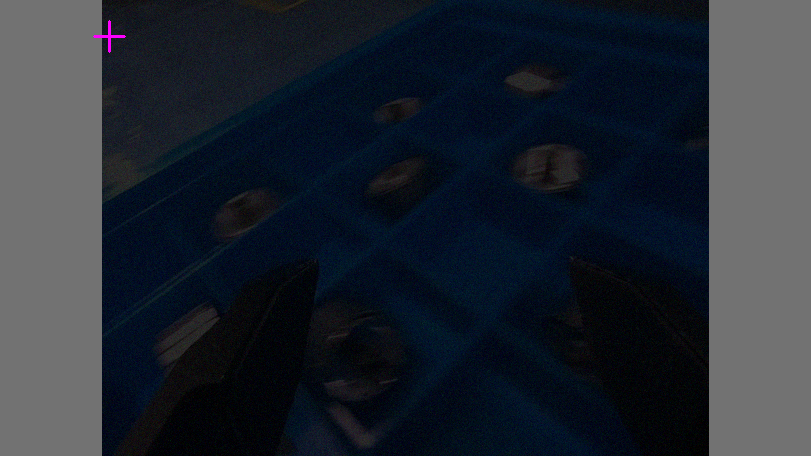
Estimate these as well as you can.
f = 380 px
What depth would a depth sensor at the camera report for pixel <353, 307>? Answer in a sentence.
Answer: The depth is 138 millimetres.
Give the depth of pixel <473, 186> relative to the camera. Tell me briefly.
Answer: Estimated at 172 millimetres.
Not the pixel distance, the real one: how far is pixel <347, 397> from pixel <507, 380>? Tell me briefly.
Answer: Somewhere around 55 millimetres.
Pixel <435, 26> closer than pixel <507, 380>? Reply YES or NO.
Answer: NO
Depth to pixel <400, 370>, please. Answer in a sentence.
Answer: The camera is 137 millimetres from pixel <400, 370>.
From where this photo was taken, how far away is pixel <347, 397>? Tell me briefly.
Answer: 123 millimetres, roughly.
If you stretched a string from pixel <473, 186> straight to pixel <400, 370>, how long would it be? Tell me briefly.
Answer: Roughly 86 millimetres in a straight line.
